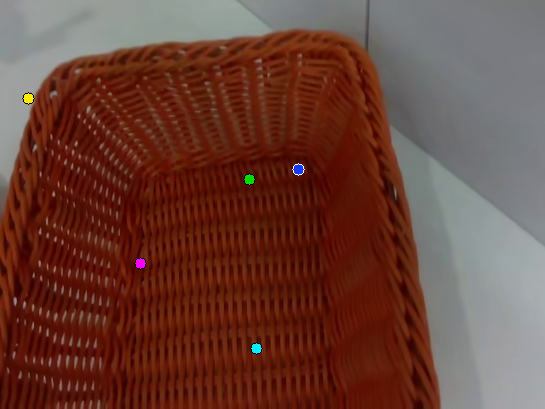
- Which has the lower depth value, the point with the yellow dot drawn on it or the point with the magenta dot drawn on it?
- the point with the magenta dot drawn on it
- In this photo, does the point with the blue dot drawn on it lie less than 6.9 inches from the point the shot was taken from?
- no
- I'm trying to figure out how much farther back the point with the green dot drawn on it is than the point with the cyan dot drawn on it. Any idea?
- 2.4 inches
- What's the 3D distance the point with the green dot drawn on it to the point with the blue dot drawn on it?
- 1.6 inches
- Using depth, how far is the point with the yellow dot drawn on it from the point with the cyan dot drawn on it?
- 12.5 inches
